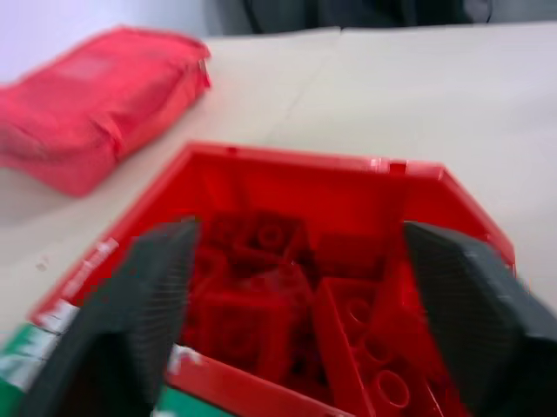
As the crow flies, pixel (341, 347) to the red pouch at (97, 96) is 362 mm.
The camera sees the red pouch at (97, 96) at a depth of 365 mm.
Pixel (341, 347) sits 138 mm from the camera.
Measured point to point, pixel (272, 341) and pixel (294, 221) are 76 mm apart.
